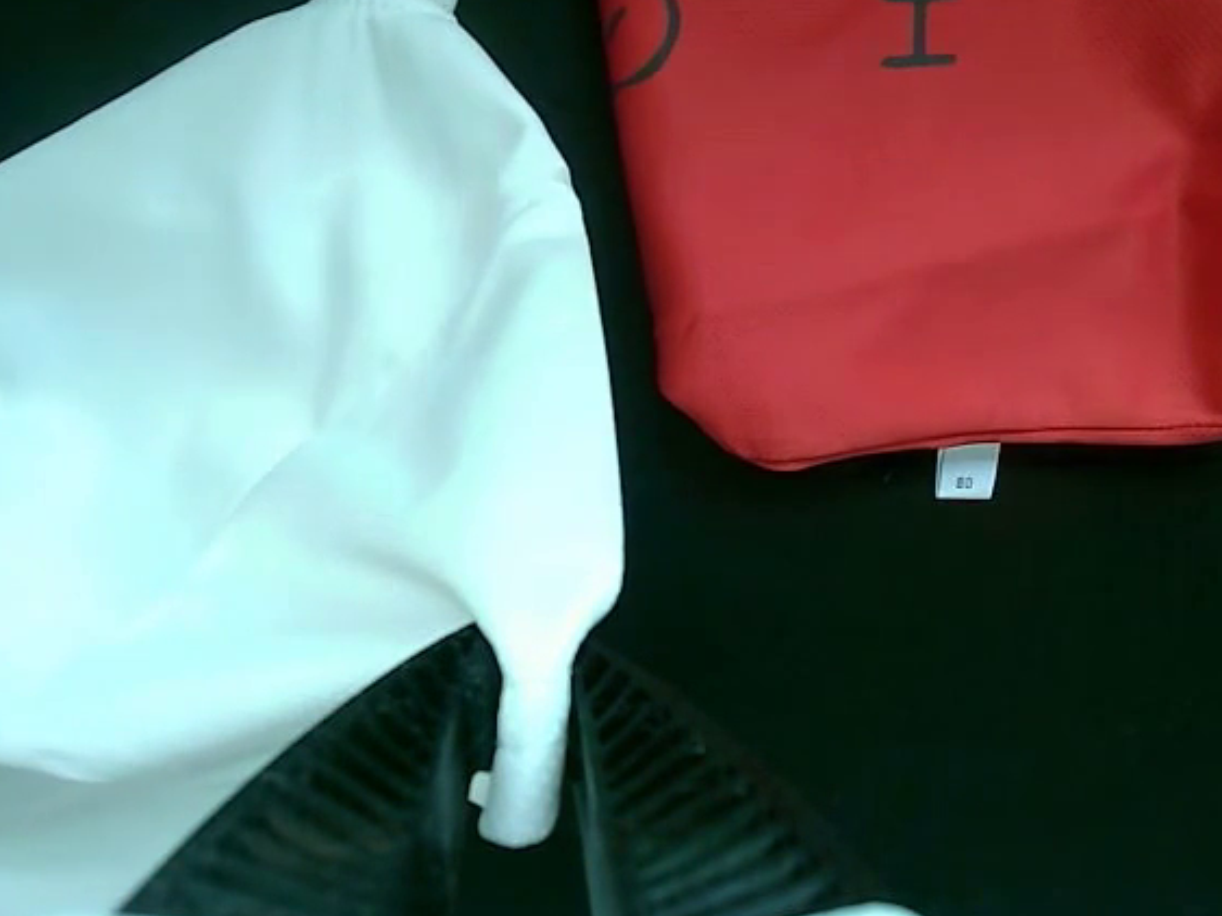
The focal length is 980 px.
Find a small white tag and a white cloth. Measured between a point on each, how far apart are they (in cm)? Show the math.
Small white tag: pixel (964, 478), depth ≈ 24.7 cm
White cloth: pixel (242, 387), depth ≈ 20.3 cm
Offset across the image ≈ 16.8 cm
Depth offset = 24.7 - 20.3 = 4.4 cm
Straight-line distance = √(offset across the image² + depth offset²) = √(16.8² + 4.4²) = 17.4 cm
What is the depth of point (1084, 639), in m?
0.25
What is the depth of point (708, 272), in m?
0.21
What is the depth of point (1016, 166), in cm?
21.6
